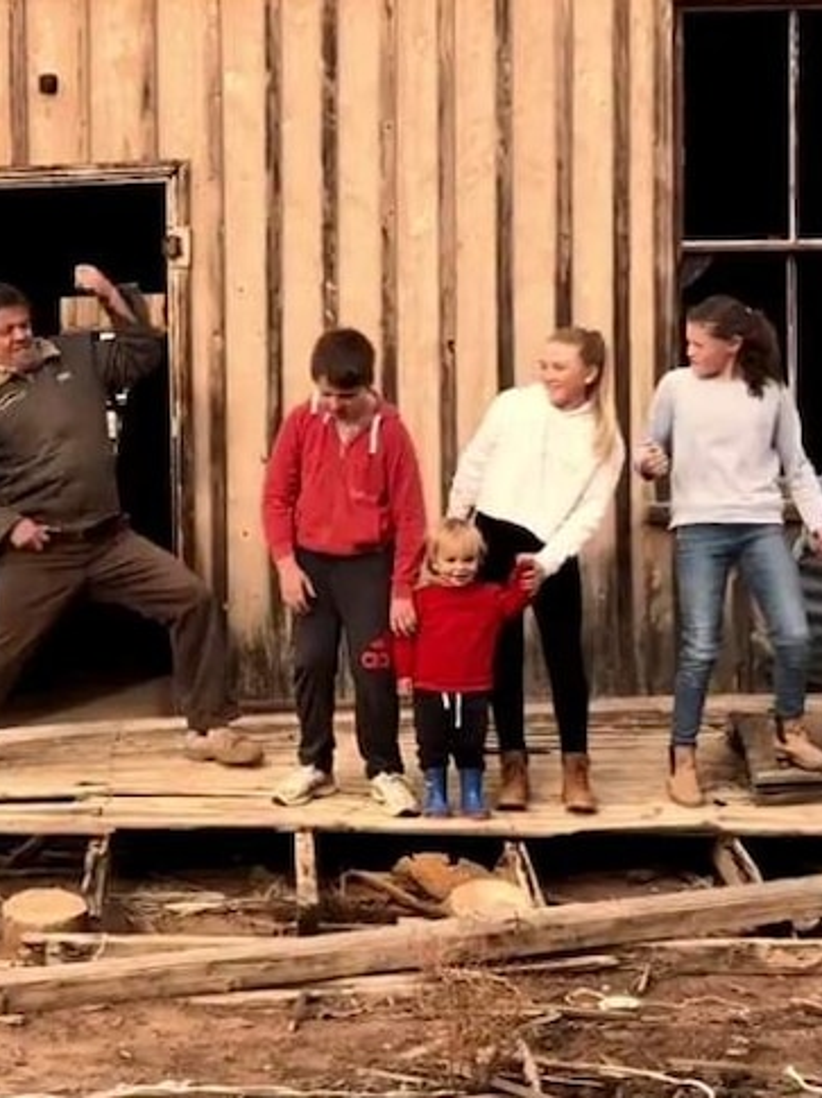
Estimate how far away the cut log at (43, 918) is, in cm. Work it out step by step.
Edges: (0, 921), (87, 901)
Physical span ≈ 27.8 cm
Span in pixels = √((87 − 0)² + (921 − 901)²) = 89 px
Focal length ≈ 2210 px
Depth = focal length × physical span ÷ span in pixels = 2210 × 27.8 ÷ 89 = 690.3 cm
